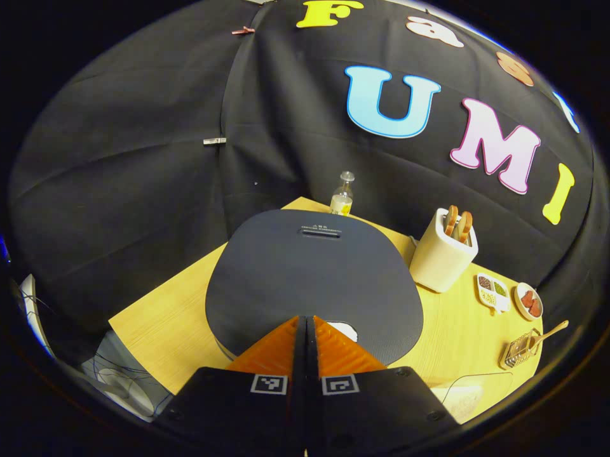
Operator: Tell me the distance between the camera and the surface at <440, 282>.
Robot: 396 millimeters
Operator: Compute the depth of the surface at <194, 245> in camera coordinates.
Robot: 828 millimeters
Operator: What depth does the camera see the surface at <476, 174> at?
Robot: 486 millimeters
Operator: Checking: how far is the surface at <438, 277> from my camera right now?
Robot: 394 millimeters
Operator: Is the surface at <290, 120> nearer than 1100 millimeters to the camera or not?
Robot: yep
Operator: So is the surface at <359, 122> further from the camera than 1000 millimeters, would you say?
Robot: nope
